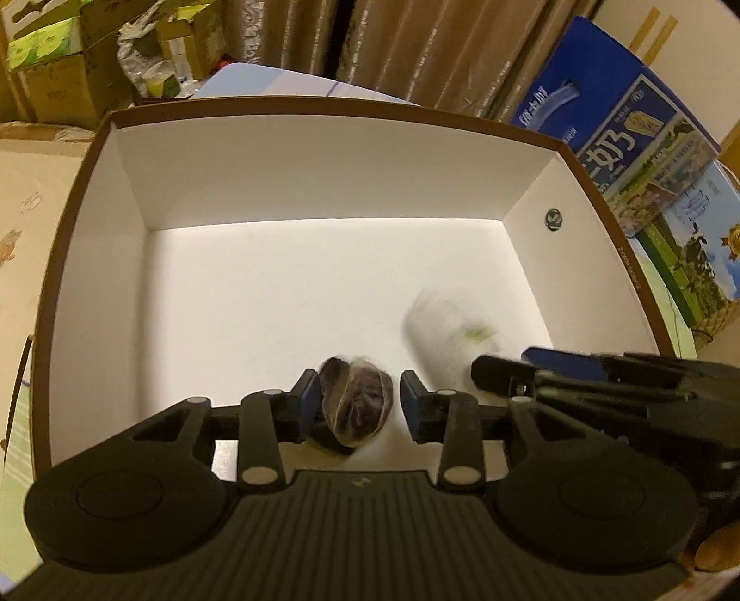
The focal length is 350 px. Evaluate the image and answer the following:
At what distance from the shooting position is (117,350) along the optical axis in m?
0.159

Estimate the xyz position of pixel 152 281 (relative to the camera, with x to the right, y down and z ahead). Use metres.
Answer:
(-0.155, -0.008, 0.222)

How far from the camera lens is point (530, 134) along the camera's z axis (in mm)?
230

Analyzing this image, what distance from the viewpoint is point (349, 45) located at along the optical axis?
1.056 meters

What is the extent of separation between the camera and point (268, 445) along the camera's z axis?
7.1cm

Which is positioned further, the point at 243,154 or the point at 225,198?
the point at 225,198

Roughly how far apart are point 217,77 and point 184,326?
342mm

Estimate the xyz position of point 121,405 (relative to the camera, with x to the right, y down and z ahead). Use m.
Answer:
(-0.134, 0.063, 0.151)

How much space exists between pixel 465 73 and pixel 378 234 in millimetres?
1197

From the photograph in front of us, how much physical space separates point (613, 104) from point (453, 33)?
111.0 centimetres

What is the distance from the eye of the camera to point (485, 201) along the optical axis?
0.987 ft

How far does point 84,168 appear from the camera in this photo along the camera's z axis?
124 mm

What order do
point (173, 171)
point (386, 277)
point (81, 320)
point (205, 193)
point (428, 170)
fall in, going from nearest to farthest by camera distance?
point (81, 320)
point (173, 171)
point (205, 193)
point (428, 170)
point (386, 277)

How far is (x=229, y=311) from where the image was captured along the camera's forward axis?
0.750 feet

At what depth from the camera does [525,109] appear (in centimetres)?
28.5

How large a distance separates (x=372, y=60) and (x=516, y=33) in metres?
0.559

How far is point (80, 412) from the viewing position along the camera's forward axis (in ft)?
0.340

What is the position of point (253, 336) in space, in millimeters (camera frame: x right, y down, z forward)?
(-73, 29, 225)

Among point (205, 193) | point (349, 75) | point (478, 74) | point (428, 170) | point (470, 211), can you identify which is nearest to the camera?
point (205, 193)

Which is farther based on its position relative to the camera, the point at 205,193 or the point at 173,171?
the point at 205,193

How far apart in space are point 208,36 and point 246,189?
2.470 feet

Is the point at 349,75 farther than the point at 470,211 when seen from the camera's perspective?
Yes

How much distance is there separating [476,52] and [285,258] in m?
1.253
